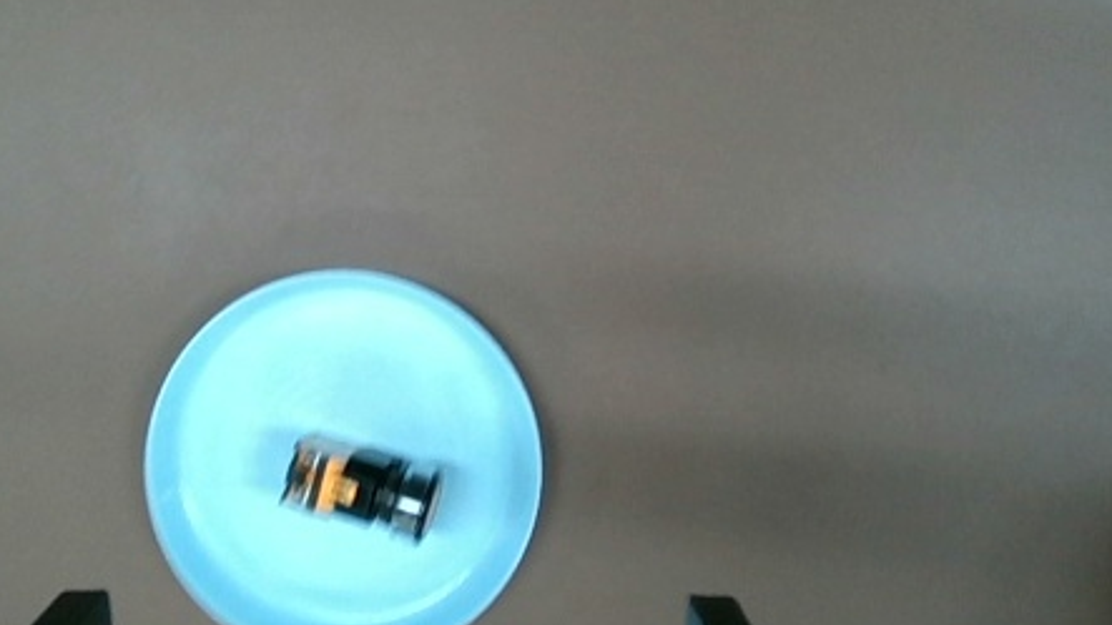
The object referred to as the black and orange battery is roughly 7.0 centimetres long.
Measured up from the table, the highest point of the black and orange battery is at 3.9 centimetres.
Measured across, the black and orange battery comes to 3.1 centimetres.
